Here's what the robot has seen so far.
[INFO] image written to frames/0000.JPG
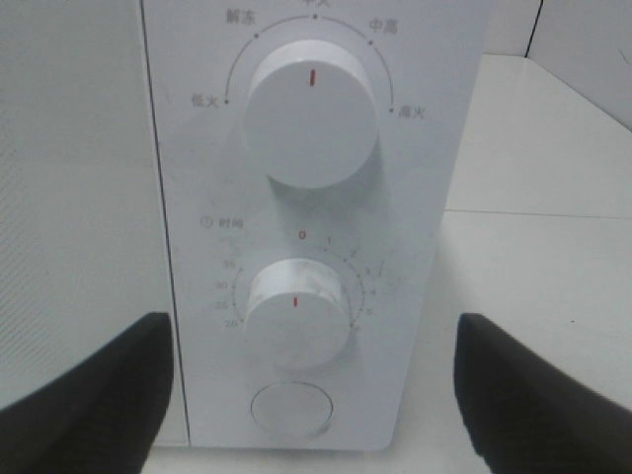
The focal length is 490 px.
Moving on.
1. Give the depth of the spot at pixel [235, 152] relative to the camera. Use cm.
15.3
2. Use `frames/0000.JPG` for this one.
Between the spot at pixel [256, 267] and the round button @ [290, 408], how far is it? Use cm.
7.7
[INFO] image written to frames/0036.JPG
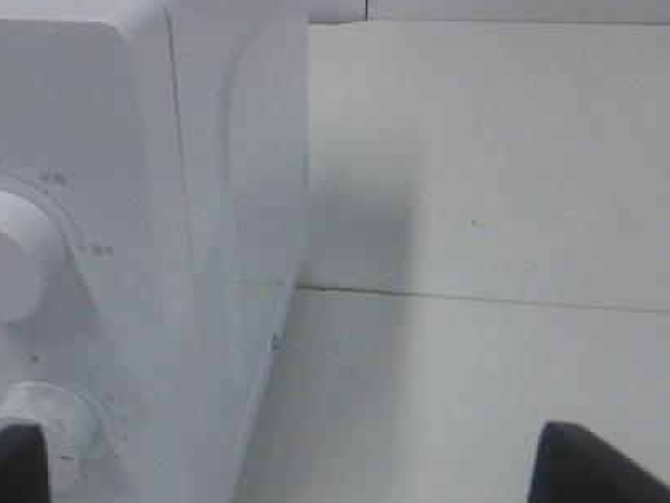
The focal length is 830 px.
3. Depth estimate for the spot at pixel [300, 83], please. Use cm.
49.9
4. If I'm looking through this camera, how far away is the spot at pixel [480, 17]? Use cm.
104.4
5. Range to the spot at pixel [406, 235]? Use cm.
61.3
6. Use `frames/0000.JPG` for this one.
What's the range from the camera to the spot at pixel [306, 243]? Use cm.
17.1
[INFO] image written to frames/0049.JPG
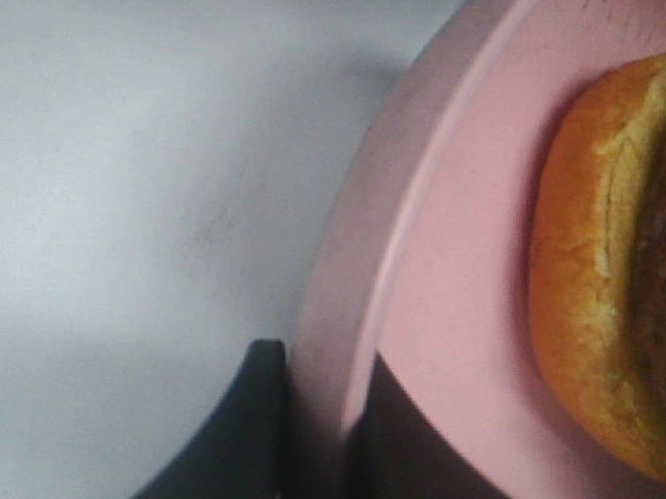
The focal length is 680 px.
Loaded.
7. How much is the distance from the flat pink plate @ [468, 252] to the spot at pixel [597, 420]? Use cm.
4.3
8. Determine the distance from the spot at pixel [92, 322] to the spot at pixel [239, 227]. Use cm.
5.6
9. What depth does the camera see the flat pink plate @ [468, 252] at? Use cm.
14.5
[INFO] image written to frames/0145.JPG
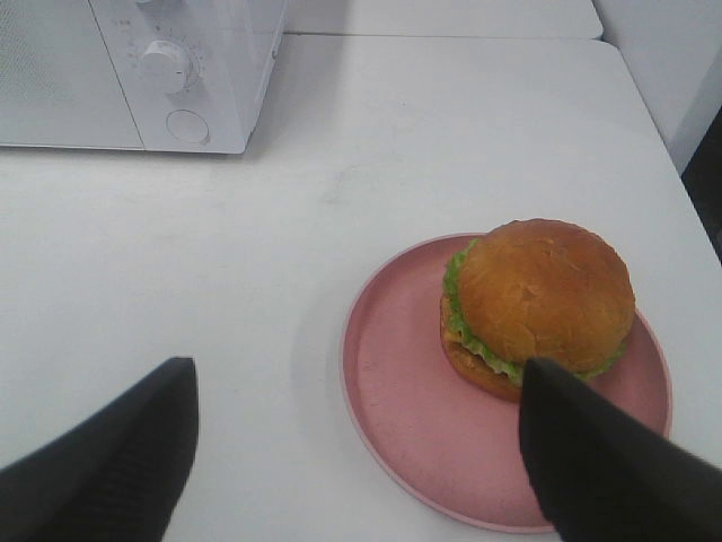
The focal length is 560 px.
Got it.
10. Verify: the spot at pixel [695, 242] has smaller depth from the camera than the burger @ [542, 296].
no
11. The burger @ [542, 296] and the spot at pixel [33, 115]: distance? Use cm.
45.3
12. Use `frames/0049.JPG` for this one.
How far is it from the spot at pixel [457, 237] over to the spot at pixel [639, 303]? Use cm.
3.7
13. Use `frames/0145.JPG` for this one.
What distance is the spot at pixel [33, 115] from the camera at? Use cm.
50.0
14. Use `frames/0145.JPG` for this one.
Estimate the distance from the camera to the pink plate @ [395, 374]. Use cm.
38.7
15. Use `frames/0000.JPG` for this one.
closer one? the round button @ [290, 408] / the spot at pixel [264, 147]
spot at pixel [264, 147]
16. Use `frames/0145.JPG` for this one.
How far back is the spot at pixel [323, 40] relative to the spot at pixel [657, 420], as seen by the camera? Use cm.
33.0
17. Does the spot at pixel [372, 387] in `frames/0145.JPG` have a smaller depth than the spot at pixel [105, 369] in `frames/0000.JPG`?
no
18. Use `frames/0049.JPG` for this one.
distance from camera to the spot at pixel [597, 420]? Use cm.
14.7
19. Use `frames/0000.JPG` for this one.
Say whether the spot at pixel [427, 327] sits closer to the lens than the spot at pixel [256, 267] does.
no
